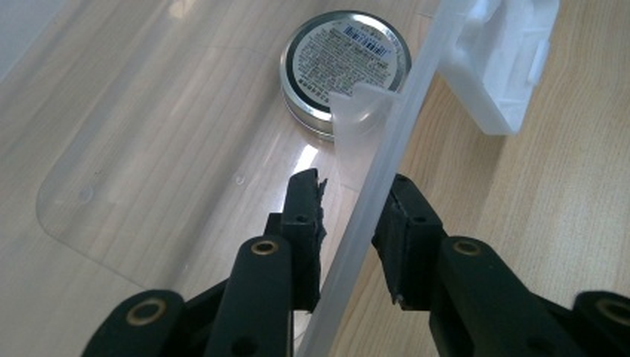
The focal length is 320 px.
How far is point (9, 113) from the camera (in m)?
0.206
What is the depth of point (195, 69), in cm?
20.3
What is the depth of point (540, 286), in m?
0.153
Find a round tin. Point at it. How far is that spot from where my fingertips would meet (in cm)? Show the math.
Where the fingertips would meet: pixel (342, 200), depth ≈ 11.4 cm
Round tin: pixel (346, 48), depth ≈ 16.7 cm
Ahead = object depth - fingertip depth = 16.7 - 11.4 = 5.3 cm
Right of the fingertips ≈ 0.7 cm
Down from the fingertips ≈ -7.5 cm
Straight-line distance = sqrt(ahead^2 + right^2 + down^2) = sqrt(5.3^2 + 0.7^2 + (-7.5)^2) = 9.2 cm
